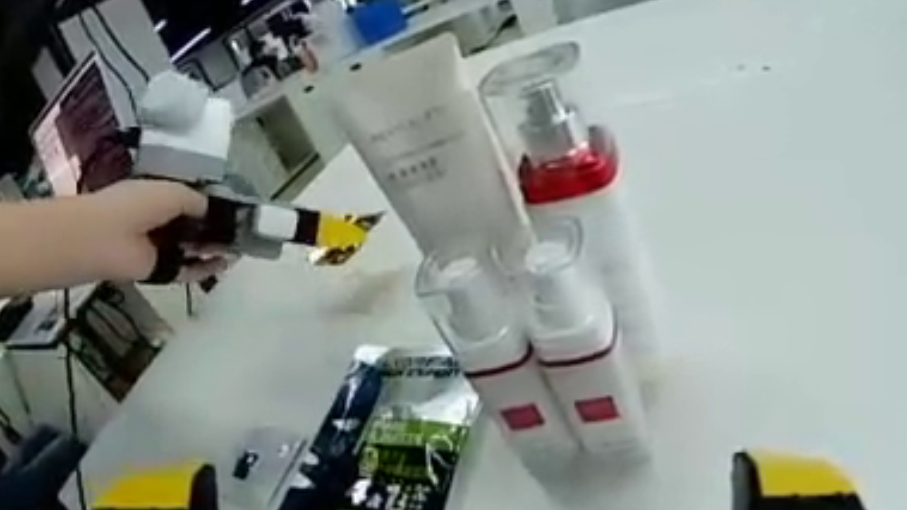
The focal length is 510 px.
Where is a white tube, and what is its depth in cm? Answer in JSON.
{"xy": [415, 147], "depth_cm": 19.5}
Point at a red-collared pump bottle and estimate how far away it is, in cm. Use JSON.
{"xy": [570, 183], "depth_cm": 17.7}
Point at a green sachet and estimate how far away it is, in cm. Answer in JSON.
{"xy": [384, 465], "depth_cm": 25.8}
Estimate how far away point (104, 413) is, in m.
1.326
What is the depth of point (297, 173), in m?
3.582
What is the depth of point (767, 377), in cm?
20.4
